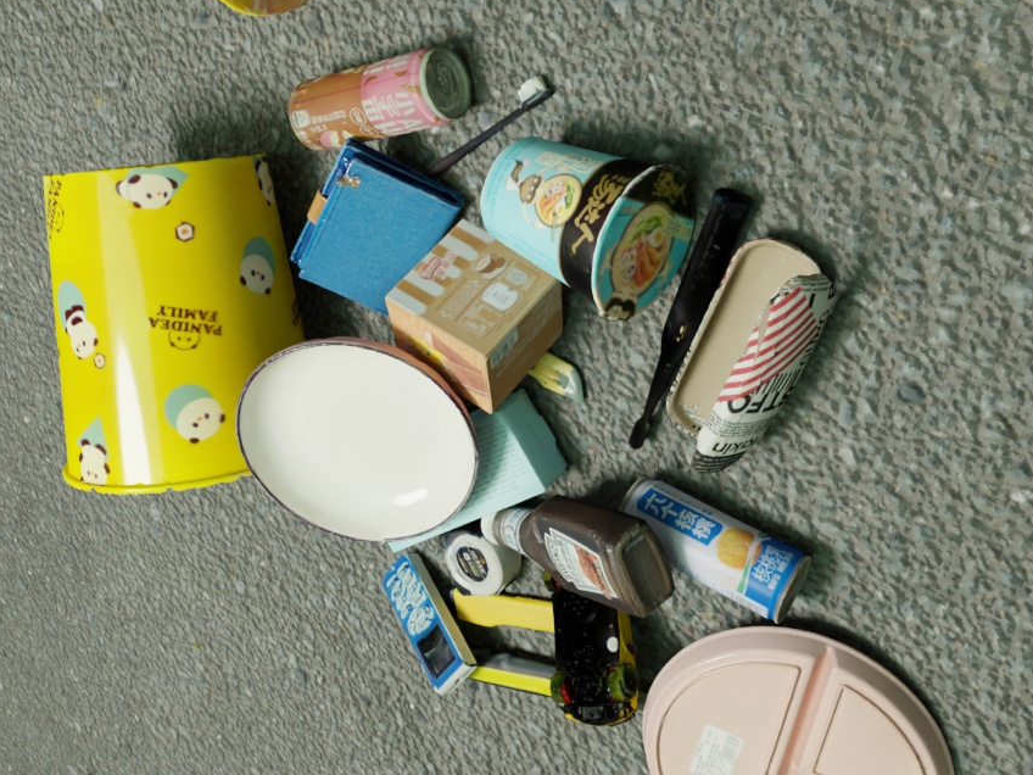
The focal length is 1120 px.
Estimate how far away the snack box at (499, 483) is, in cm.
92.3
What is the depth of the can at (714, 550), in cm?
81.4
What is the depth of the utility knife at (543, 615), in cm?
96.1
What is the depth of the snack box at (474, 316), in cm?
83.4
